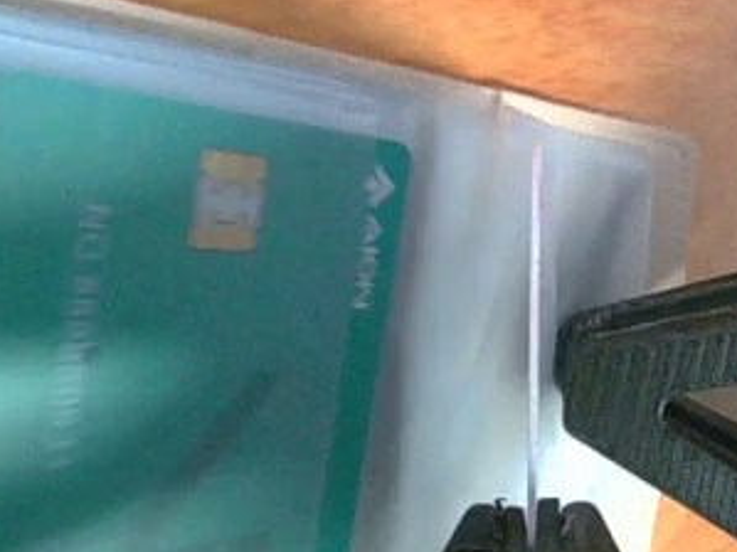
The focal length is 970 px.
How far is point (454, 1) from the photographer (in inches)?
5.50

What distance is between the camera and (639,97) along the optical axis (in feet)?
0.57

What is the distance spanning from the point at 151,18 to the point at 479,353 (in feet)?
0.24

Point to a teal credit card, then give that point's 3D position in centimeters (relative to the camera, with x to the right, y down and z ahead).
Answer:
[117, 449], at (-2.8, 2.0, 11.9)

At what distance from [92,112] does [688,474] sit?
0.323 ft

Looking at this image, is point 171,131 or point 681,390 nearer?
point 171,131

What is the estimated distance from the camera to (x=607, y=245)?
171mm

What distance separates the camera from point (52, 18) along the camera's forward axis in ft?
0.34

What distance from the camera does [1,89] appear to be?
0.338 ft

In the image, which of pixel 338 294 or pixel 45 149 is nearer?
pixel 45 149

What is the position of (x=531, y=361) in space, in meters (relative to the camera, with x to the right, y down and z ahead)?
(0.027, 0.014, 0.159)

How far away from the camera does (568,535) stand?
8.4 cm

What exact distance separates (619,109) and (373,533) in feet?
0.28

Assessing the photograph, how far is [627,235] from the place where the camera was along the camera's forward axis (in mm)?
175

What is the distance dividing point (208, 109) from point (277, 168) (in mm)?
12

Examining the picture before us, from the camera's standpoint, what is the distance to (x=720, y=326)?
0.455 feet

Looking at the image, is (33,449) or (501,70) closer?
(33,449)

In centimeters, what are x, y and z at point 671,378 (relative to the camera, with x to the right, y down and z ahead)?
(4.6, 1.6, 14.2)
